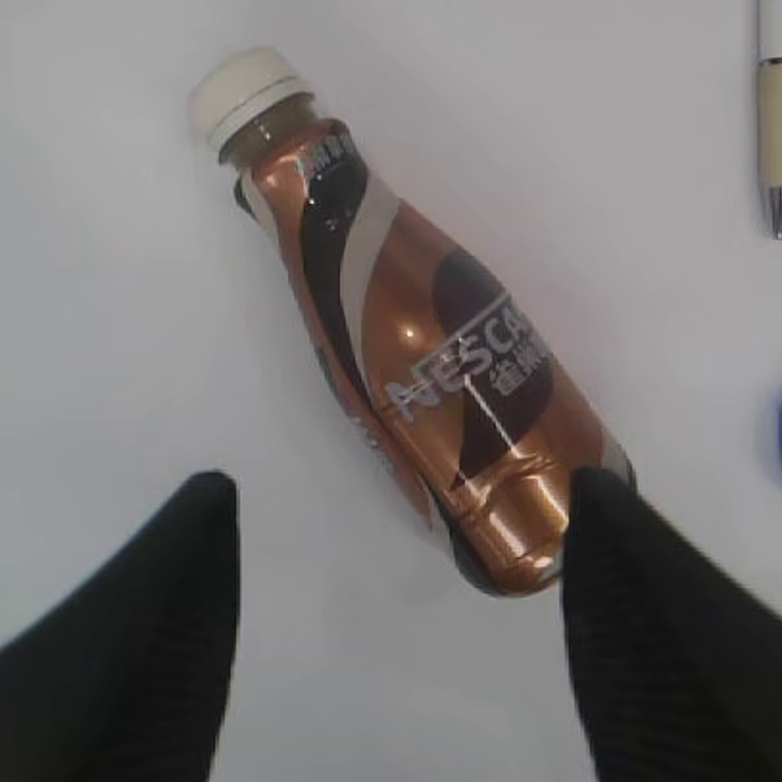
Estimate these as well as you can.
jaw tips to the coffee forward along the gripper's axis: 120 millimetres
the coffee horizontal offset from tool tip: Right by 4 millimetres
